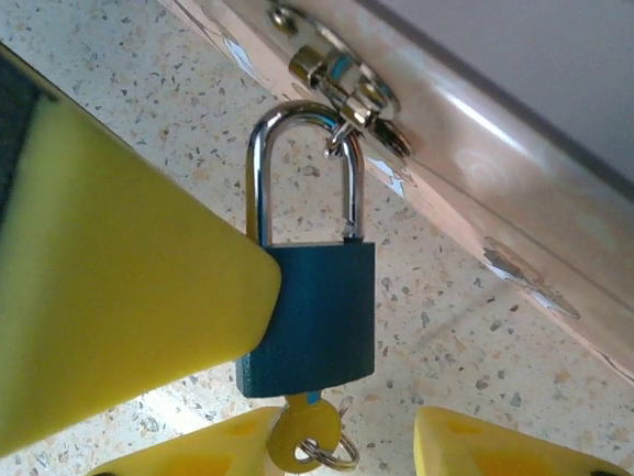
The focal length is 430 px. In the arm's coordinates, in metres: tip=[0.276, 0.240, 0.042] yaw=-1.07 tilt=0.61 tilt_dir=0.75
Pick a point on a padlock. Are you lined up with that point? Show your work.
Padlock: pixel (314, 318)
Spot straight below the gripper: (349, 428)
Error right in the picture ≈ -0.001 m
Error up in the picture ≈ 0.023 m
Picture right, in the arm's axes = (cos(yaw), sin(yaw)) = (cos(-1.07), sin(-1.07)) = (0.480, -0.877)
Picture up, in the arm's axes = (-sin(yaw), cos(yaw)) = (0.877, 0.480)
Move = error right × picture right + error up × picture up = -0.001 × (0.480, -0.877) + 0.023 × (0.877, 0.480) = (0.020, 0.012) m
New position = tip + move = (0.276, 0.240) + (0.020, 0.012) = (0.296, 0.252) m
Distance to move = √(0.020² + 0.012²) = 0.023 m
Lined up (within 0.02 m)? 0.023 ≥ 0.02, so no
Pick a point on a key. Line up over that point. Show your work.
Key: pixel (301, 431)
Spot straight below the gripper: (349, 428)
Error right in the picture ≈ -0.006 m
Error up in the picture ≈ 0.003 m
Picture right, in the arm's axes = (cos(yaw), sin(yaw)) = (cos(-1.07), sin(-1.07)) = (0.480, -0.877)
Picture up, in the arm's axes = (-sin(yaw), cos(yaw)) = (0.877, 0.480)
Move = error right × picture right + error up × picture up = -0.006 × (0.480, -0.877) + 0.003 × (0.877, 0.480) = (0.000, 0.007) m
New position = tip + move = (0.276, 0.240) + (0.000, 0.007) = (0.276, 0.247) m
Distance to move = √(0.000² + 0.007²) = 0.007 m
Lined up before the move (within 0.02 m)? 0.007 < 0.02, so yes
